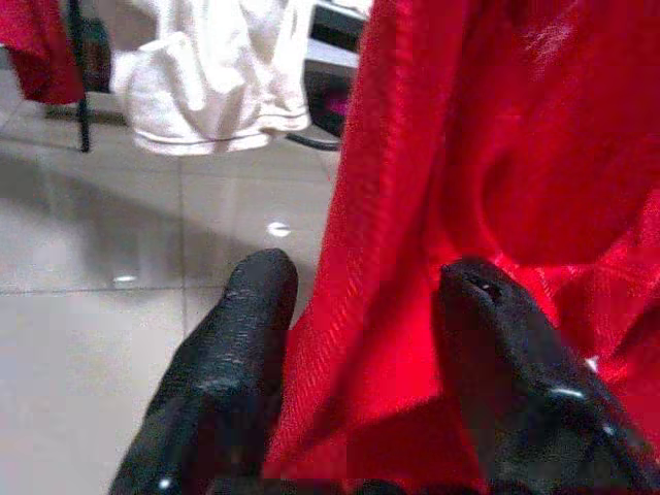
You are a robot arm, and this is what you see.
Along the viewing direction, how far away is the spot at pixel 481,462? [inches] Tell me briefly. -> The spot at pixel 481,462 lies at roughly 2.7 in from the camera.
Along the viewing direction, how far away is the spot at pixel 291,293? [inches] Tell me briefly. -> The spot at pixel 291,293 lies at roughly 3.1 in from the camera.
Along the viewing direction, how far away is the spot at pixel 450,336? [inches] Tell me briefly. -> The spot at pixel 450,336 lies at roughly 3.2 in from the camera.
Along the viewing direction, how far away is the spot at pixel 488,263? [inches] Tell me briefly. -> The spot at pixel 488,263 lies at roughly 3.3 in from the camera.
